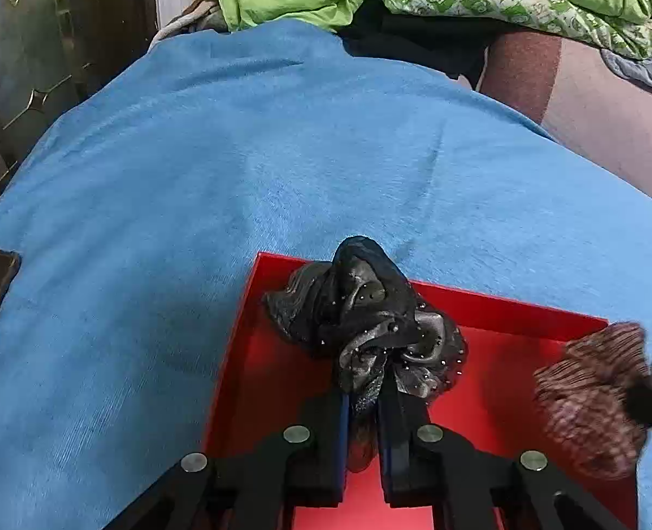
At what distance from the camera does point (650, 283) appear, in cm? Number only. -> 23.5
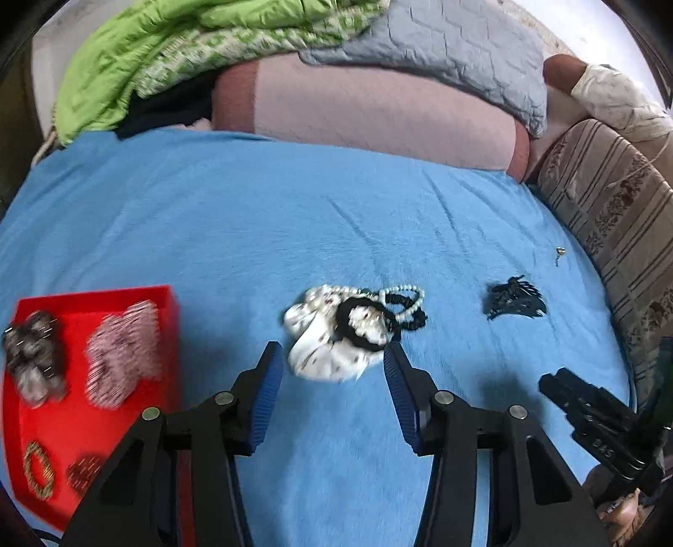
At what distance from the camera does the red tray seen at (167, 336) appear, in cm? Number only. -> 16.9
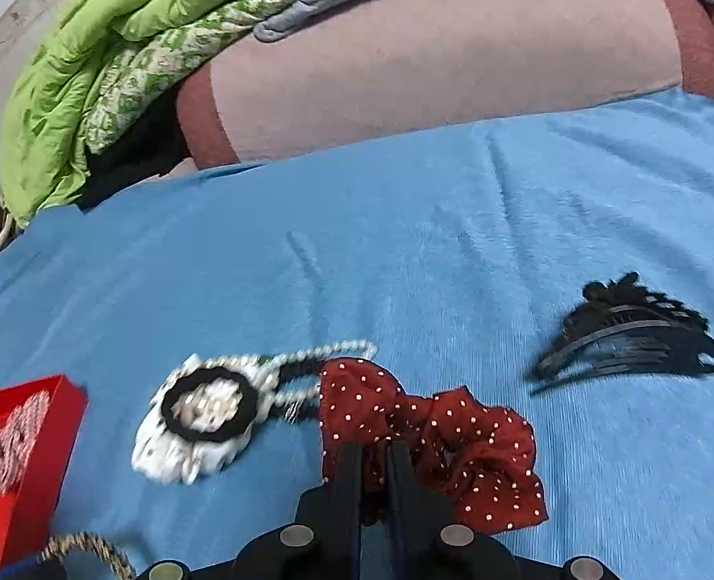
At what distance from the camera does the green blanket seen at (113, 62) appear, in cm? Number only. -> 55.4
